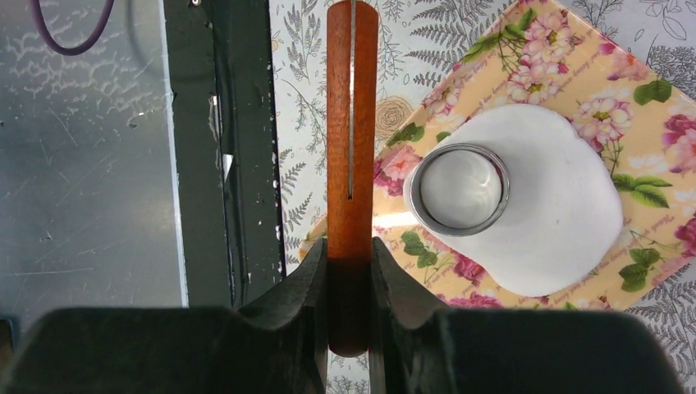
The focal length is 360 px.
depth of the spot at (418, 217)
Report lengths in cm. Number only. 28.0
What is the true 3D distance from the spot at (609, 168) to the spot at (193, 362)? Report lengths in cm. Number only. 31.0
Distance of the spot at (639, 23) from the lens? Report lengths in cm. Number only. 25.2
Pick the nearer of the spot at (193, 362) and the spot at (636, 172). spot at (193, 362)
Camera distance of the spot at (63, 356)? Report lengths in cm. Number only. 3.4
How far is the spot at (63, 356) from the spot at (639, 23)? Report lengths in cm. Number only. 35.1
